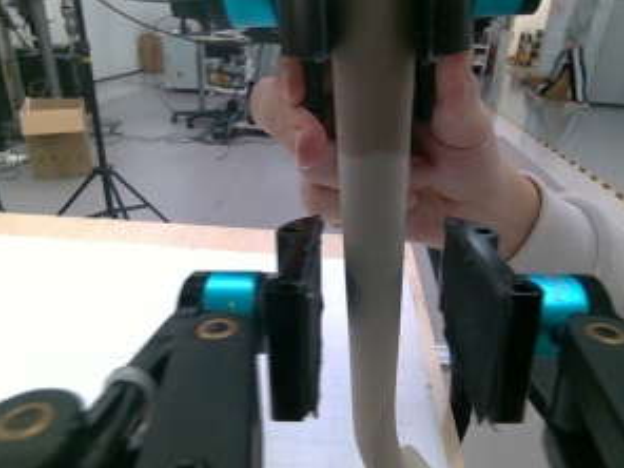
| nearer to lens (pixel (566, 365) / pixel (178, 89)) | pixel (566, 365) |
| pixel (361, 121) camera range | 4 inches |
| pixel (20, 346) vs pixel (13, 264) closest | pixel (20, 346) |
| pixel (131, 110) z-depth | 155 inches |
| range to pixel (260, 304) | 3 inches |
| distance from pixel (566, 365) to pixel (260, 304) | 2 inches |
